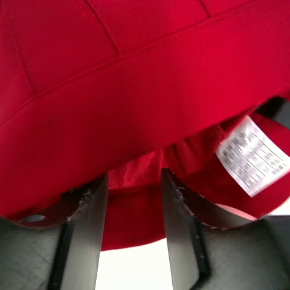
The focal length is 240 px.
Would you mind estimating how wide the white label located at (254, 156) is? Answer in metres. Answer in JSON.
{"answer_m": 0.030}
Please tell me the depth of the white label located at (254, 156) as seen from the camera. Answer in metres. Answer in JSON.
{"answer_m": 0.109}
